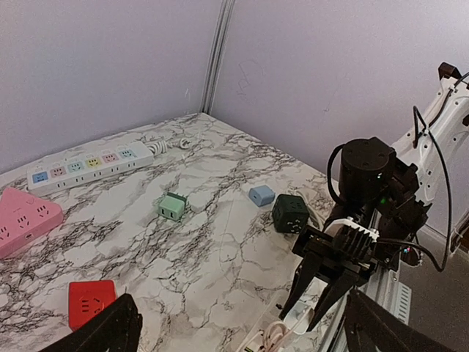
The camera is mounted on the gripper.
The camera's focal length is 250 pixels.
If this photo were flipped vertically, which side would the long white power strip be on, right or left?
Answer:
Left.
Sorting the dark green cube @ (290, 214) and the long white power strip by pixel x in ascending order, which comes first, the long white power strip or the dark green cube @ (290, 214)?
Answer:
The long white power strip.
